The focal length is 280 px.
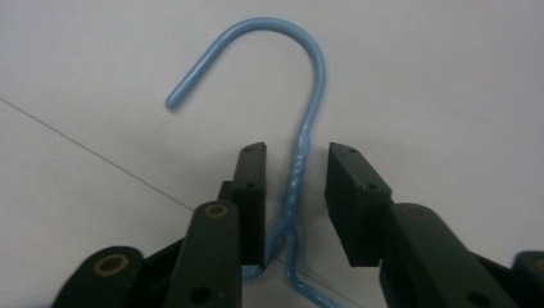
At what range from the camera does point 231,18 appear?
11.6 centimetres

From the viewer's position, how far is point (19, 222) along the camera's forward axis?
0.112 meters

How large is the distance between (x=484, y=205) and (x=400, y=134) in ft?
0.140

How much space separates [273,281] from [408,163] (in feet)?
0.231

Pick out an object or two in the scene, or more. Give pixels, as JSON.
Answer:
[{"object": "blue hanger", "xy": [302, 159]}]

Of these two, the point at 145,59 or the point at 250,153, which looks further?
the point at 145,59

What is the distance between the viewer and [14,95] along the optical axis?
0.378 feet

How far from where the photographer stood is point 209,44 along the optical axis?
115mm

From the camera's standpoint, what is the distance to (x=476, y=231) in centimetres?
10.8

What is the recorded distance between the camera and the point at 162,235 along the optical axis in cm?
11.1

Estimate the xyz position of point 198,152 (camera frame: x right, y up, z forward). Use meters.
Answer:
(-0.029, 0.001, 0.112)

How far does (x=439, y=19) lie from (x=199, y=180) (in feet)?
0.387

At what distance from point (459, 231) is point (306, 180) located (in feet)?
0.208

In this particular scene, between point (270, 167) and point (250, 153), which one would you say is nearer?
point (250, 153)

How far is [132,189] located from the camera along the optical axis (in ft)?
0.368

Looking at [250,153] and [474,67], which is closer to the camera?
[250,153]

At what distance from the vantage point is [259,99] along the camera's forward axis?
0.113 meters

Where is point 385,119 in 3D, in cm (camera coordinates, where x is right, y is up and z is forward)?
(4.6, 1.3, 11.2)
